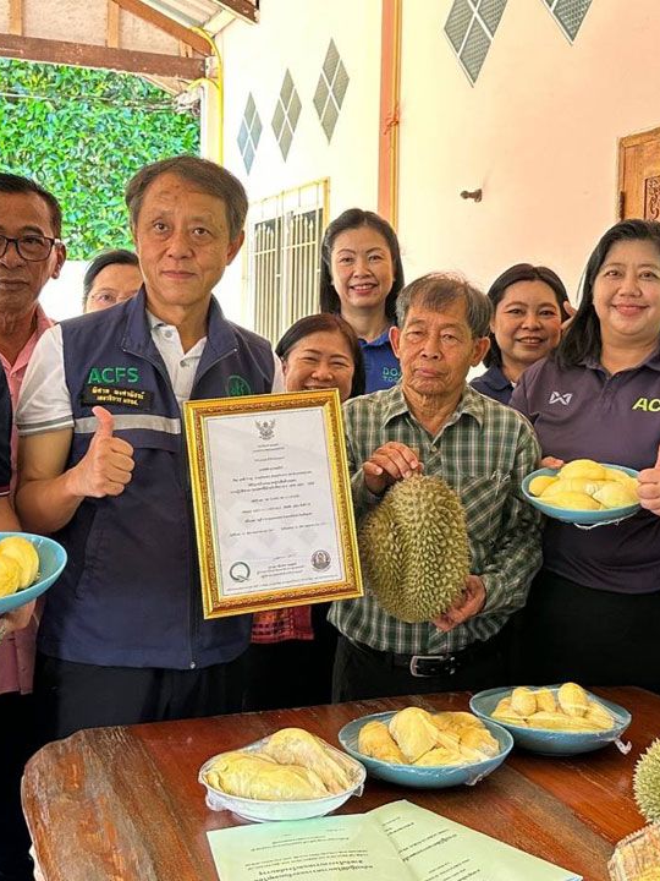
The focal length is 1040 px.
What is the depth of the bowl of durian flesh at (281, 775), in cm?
157.8
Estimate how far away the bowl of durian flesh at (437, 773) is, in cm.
169.4
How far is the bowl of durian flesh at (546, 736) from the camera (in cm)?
185.3
